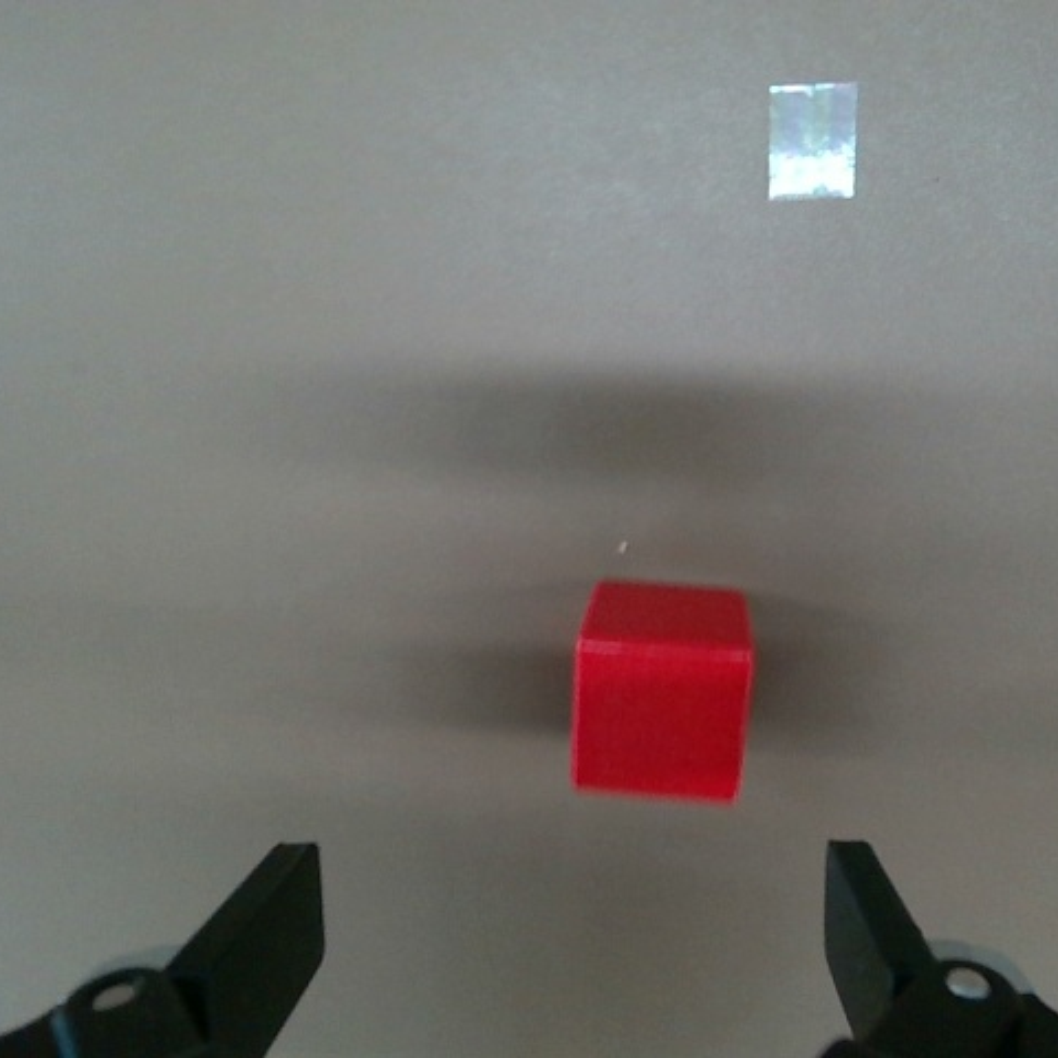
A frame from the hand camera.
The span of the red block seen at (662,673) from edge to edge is 1.9 inches.
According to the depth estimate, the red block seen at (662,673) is 9.4 inches from the camera.
